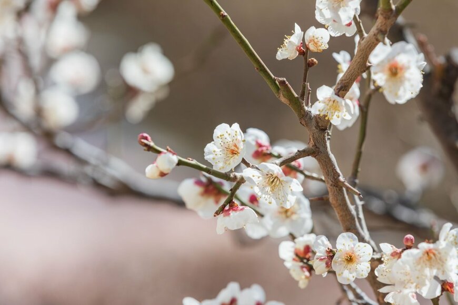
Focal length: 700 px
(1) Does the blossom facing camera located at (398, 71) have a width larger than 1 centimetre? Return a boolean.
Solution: true
